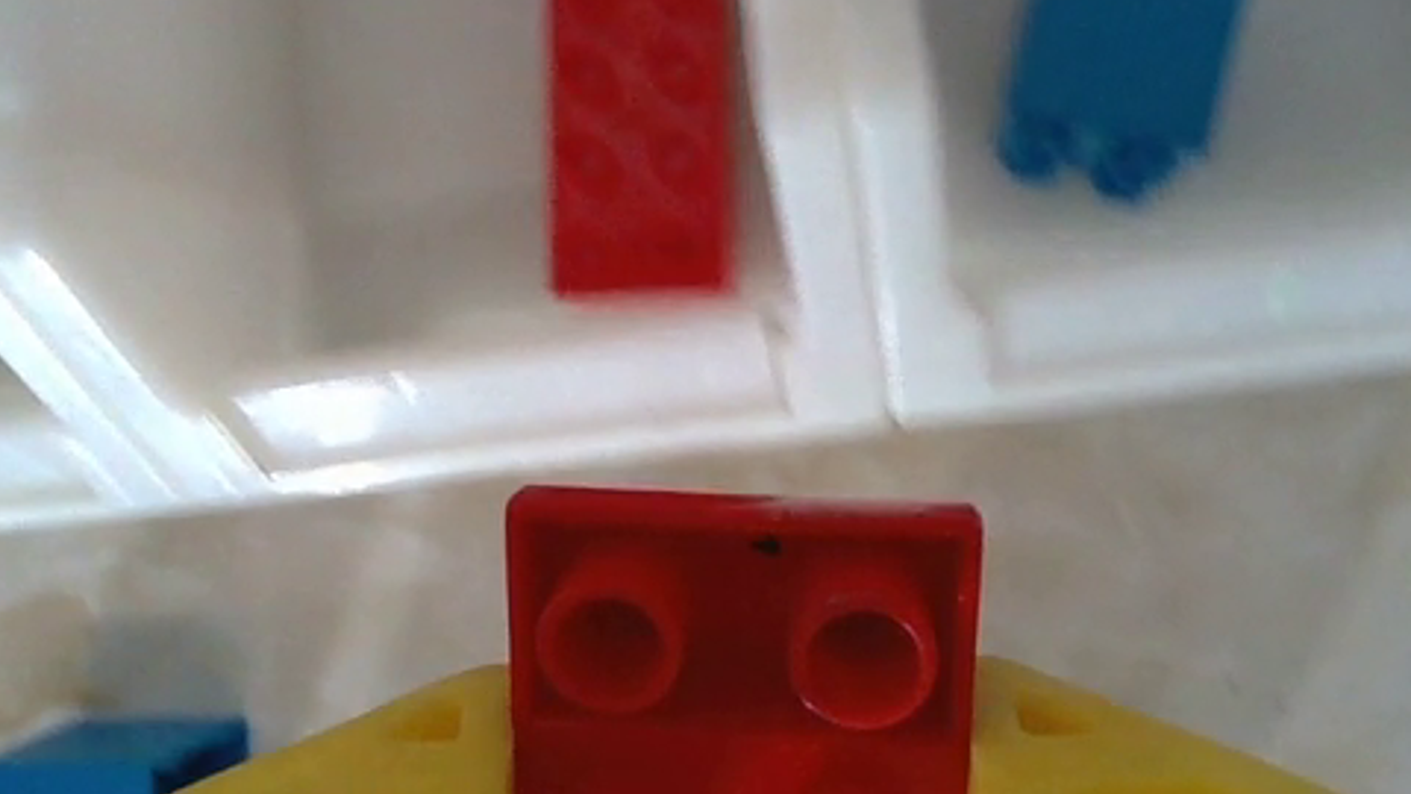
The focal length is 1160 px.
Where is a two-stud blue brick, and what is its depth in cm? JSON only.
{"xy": [48, 789], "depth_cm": 20.3}
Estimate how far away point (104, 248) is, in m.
0.17
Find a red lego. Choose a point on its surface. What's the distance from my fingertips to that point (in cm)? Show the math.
Where the fingertips would meet: at (707, 731), depth ≈ 9.3 cm
Red lego: at (742, 671), depth ≈ 7.3 cm
Ahead = object depth - fingertip depth = 7.3 - 9.3 = -2.0 cm
Right of the fingertips ≈ 0.2 cm
Down from the fingertips ≈ -1.2 cm
Distance = √(ahead² + right² + down²) = √((-2.0)² + 0.2² + (-1.2)²) = 2.3 cm
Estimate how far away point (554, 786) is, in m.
0.07
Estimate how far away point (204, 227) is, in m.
0.20
